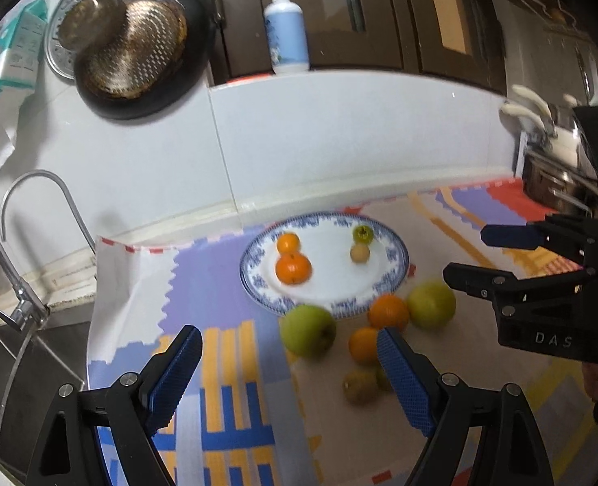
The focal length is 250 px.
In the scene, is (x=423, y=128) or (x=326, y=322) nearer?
(x=326, y=322)

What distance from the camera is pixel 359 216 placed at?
0.393 meters

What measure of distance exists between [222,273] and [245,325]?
0.105 meters

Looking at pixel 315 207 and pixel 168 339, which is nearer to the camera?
pixel 168 339

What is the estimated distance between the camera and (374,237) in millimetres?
349

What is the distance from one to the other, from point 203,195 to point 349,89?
11.46 inches

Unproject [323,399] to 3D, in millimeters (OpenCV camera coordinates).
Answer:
(21, 128, 176)

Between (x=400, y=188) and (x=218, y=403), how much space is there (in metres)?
0.440

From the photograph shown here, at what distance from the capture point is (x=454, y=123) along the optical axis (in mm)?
399

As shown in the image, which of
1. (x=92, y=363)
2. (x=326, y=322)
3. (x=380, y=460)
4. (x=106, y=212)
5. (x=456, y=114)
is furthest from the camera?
(x=456, y=114)

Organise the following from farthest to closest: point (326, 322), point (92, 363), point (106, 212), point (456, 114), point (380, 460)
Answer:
point (456, 114) > point (106, 212) > point (92, 363) > point (326, 322) > point (380, 460)

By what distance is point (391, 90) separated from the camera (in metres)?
0.348

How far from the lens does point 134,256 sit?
34.8cm

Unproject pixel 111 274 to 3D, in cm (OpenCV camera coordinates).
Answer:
(-27.7, 4.2, 29.2)

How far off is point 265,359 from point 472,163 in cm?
58.0

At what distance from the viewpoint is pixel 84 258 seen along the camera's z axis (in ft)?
1.182

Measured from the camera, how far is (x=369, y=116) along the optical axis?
0.369m

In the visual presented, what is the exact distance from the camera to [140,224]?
1.225ft

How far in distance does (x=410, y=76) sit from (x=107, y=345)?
63.5 cm

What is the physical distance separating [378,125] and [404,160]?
90 mm

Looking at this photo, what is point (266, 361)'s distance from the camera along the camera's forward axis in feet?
0.700

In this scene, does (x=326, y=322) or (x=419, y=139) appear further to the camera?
(x=419, y=139)

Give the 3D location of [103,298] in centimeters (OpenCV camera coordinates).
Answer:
(-27.4, 7.2, 26.6)
